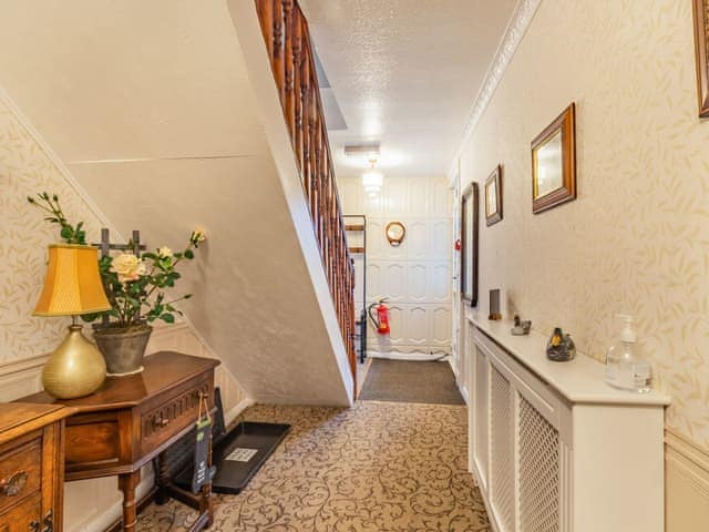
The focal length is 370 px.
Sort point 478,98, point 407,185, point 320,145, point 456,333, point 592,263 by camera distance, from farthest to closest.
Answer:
point 407,185 → point 456,333 → point 478,98 → point 320,145 → point 592,263

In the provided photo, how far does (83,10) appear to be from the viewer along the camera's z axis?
1125mm

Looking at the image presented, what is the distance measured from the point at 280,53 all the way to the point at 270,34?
14 centimetres

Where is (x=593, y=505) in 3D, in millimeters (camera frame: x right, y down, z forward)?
(570, 573, 886)

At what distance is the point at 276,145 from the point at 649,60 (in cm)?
123

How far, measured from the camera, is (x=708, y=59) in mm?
756

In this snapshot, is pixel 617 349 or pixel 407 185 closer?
pixel 617 349

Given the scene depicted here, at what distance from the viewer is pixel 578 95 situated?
52.3 inches

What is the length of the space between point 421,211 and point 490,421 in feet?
12.4

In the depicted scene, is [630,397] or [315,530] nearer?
[630,397]

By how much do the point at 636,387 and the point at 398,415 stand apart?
8.09ft

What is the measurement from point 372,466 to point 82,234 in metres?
2.05

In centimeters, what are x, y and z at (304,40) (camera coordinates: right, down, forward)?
(-26, -114, 188)

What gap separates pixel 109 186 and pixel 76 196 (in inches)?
6.1

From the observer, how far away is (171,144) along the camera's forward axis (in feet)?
5.03

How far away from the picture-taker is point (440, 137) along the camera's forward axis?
364 cm

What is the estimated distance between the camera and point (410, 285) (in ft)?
17.3

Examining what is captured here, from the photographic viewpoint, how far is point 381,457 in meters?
2.47

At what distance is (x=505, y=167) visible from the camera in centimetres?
225

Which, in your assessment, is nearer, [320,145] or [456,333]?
[320,145]

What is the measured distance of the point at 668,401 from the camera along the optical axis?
874mm

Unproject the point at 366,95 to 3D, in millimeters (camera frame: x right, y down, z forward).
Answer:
(86, -1260, 2748)

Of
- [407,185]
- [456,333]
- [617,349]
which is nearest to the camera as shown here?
[617,349]
